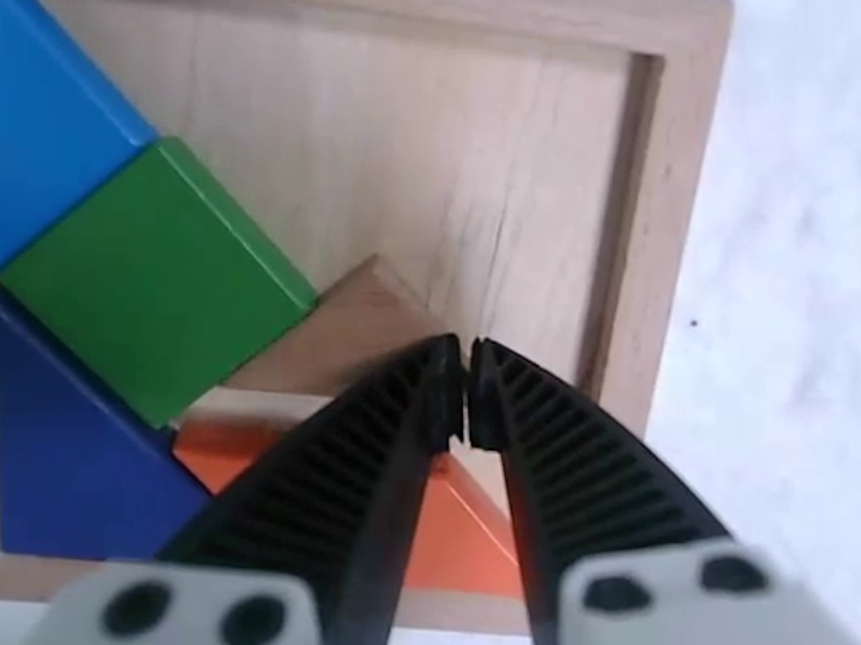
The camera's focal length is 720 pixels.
Horizontal centring requires the green square to move toward the right.
Seen from the camera, the offset of the green square @ (161, 285) from the dark blue triangle @ (94, 486) is 1.6 centimeters to the right, 3.5 centimeters up and 1.0 centimeters back.
